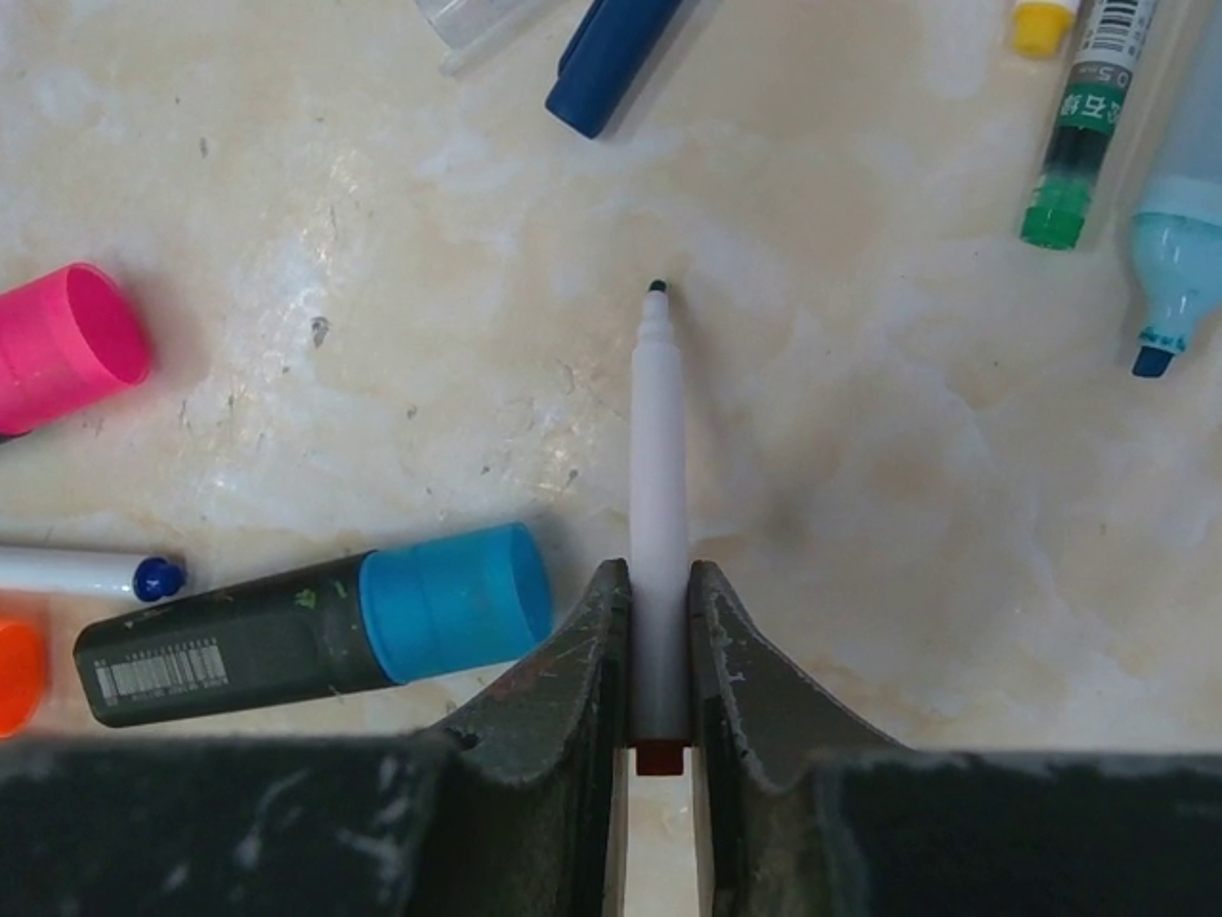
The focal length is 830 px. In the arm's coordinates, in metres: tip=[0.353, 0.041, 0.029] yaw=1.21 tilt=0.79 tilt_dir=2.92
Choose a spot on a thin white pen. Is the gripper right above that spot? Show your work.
Thin white pen: at (661, 721)
Going straight down, the gripper lands at: (677, 562)
Error right in the picture ≈ 0.005 m
Error up in the picture ≈ -0.013 m
Picture right, in the arm's axes = (cos(yaw), sin(yaw)) = (cos(1.21), sin(1.21)) = (0.353, 0.936)
Picture up, in the arm's axes = (-sin(yaw), cos(yaw)) = (-0.936, 0.353)
Move = error right × picture right + error up × picture up = 0.005 × (0.353, 0.936) + (-0.013) × (-0.936, 0.353) = (0.014, 0.000) m
Target = tip + move = (0.353, 0.041) + (0.014, 0.000) = (0.367, 0.041) m
Length of the move = √(0.014² + 0.000²) = 0.014 m
Lined up (within 0.02 m)? 0.014 < 0.02, so yes
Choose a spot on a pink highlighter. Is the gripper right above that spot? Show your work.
Pink highlighter: at (31, 354)
Going straight down, the gripper lands at: (677, 562)
Error right in the picture ≈ -0.125 m
Error up in the picture ≈ 0.040 m
Picture right, in the arm's axes = (cos(yaw), sin(yaw)) = (cos(1.21), sin(1.21)) = (0.353, 0.936)
Picture up, in the arm's axes = (-sin(yaw), cos(yaw)) = (-0.936, 0.353)
Move = error right × picture right + error up × picture up = -0.125 × (0.353, 0.936) + 0.040 × (-0.936, 0.353) = (-0.082, -0.103) m
Target = tip + move = (0.353, 0.041) + (-0.082, -0.103) = (0.271, -0.062) m
Length of the move = √((-0.082)² + (-0.103)²) = 0.132 m
Lined up (within 0.02 m)? 0.132 ≥ 0.02, so no
